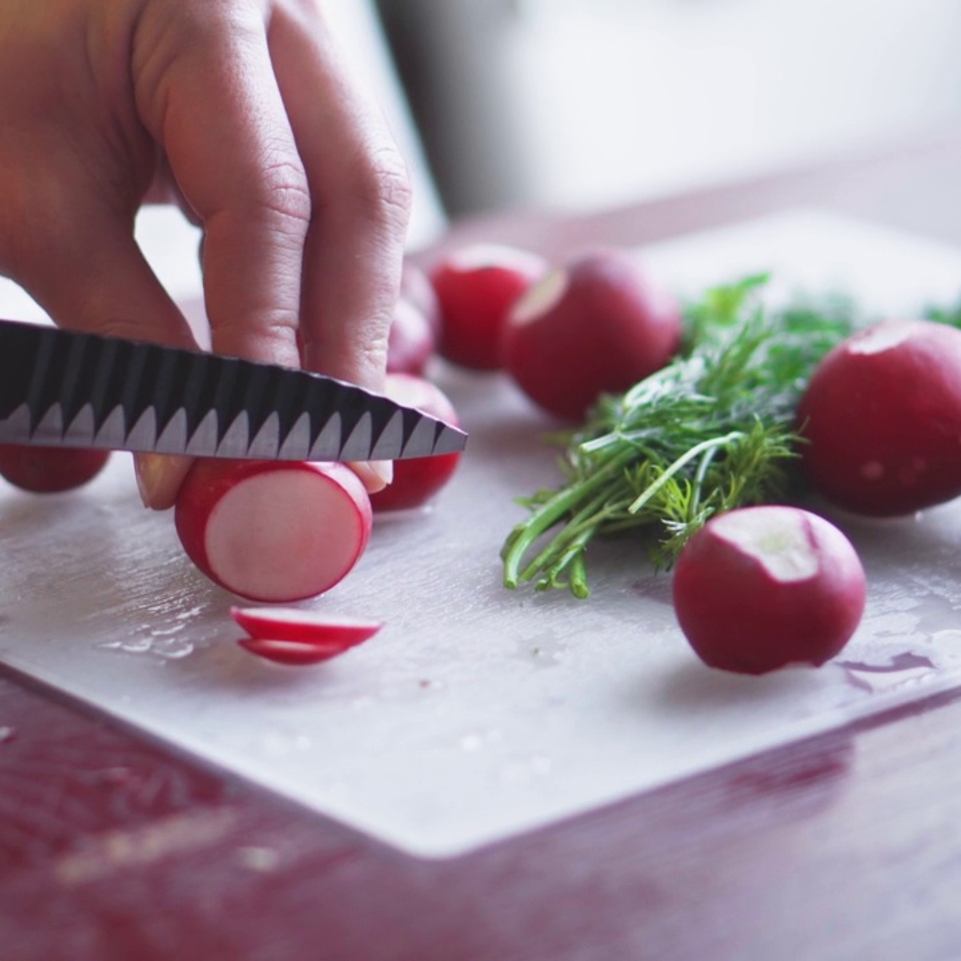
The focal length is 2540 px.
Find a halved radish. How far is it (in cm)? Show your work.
Location: (272, 525)
Endpoints: (174, 517), (369, 533)
Size in pixels = √((369 − 174)² + (533 − 517)²) = 196 px
Real size ≈ 3.9 cm
Depth = focal length × real size ÷ size in pixels = 2540 × 3.9 ÷ 196 = 50.5 cm
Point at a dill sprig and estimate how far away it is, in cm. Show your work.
Location: (681, 437)
Endpoints: (506, 583), (845, 303)
Size in pixels = √((845 − 506)² + (583 − 303)²) = 440 px
Real size ≈ 9.5 cm
Depth = focal length × real size ÷ size in pixels = 2540 × 9.5 ÷ 440 = 54.8 cm
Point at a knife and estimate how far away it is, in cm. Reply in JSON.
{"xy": [79, 387], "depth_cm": 48.5}
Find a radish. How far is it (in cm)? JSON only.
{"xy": [902, 418], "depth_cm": 53.2}
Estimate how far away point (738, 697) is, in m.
0.464
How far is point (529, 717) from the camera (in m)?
0.460
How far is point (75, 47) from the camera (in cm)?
54.0
